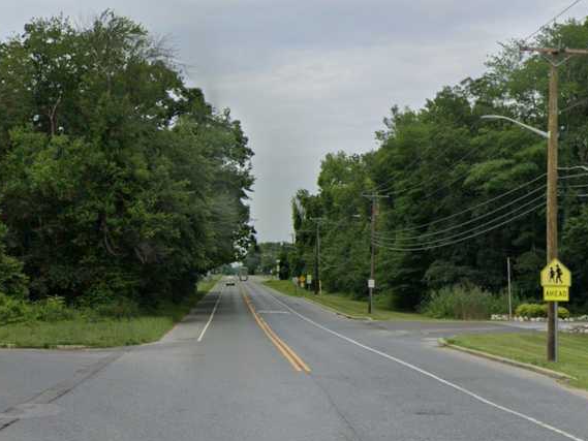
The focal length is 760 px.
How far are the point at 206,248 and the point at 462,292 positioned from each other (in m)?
21.5

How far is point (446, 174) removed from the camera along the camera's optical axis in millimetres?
70317

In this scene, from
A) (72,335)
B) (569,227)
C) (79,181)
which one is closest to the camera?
(72,335)

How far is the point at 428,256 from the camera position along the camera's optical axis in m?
73.2

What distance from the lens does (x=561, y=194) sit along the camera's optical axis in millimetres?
61530

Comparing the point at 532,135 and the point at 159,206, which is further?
the point at 532,135

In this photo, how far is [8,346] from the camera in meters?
27.4

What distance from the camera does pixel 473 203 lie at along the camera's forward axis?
68257 millimetres

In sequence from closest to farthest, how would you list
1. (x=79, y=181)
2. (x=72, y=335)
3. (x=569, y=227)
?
(x=72, y=335)
(x=79, y=181)
(x=569, y=227)

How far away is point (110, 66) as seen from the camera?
1770 inches

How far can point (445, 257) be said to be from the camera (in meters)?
71.1

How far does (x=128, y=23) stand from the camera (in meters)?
44.7

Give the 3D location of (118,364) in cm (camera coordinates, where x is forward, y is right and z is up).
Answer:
(2135, -495, -405)

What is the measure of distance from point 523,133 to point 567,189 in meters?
6.11

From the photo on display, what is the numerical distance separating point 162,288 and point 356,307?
2563cm

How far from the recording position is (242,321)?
45.2 meters

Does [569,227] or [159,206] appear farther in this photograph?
[569,227]

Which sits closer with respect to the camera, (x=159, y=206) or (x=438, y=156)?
(x=159, y=206)

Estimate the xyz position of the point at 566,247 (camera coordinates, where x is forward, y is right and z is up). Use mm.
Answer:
(58611, 20571, -2031)

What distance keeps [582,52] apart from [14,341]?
860 inches

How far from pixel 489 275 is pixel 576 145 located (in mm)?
13080

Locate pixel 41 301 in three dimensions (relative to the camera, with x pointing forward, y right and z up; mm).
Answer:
(40413, -13489, -4313)

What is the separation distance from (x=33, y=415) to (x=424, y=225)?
209 feet
